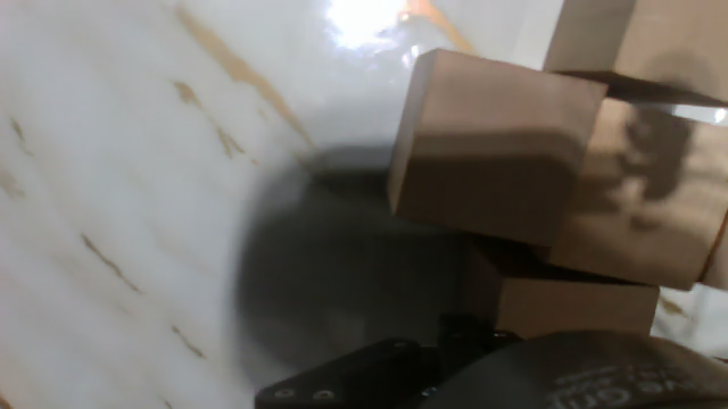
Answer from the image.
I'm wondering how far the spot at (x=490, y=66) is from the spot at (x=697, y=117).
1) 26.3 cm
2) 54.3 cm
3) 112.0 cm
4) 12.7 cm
4) 12.7 cm

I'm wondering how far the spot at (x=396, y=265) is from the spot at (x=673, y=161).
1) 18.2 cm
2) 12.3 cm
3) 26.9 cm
2) 12.3 cm

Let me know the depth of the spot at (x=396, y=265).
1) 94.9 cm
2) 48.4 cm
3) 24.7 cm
3) 24.7 cm

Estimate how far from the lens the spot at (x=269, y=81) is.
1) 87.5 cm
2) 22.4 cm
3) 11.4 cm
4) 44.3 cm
2) 22.4 cm

